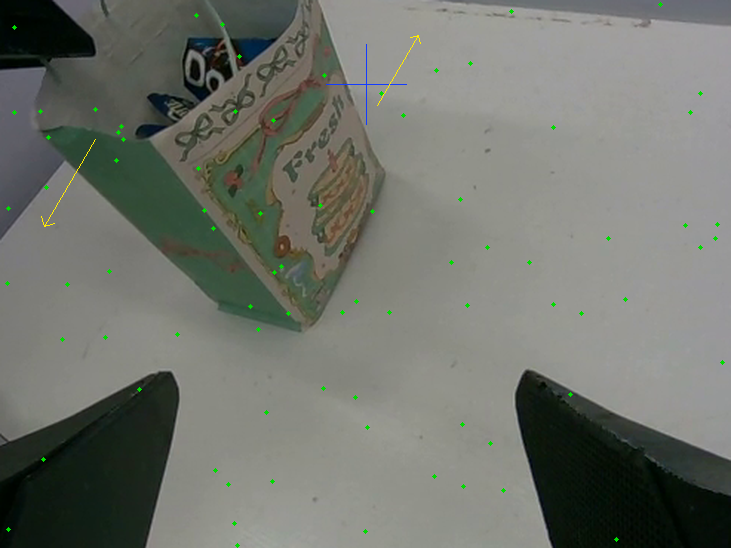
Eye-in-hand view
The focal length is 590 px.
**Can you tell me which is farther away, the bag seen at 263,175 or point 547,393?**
The bag seen at 263,175, it's more distant.

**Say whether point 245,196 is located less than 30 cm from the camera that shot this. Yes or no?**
No.

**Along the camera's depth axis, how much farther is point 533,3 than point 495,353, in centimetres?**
21.6 cm behind.

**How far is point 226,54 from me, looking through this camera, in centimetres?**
Estimated at 47.1 cm.

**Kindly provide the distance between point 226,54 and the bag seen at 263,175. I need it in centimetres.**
Around 12.2 cm.

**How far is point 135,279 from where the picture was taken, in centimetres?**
It's 65.8 cm away.

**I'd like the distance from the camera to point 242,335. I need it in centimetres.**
Roughly 57.5 cm.

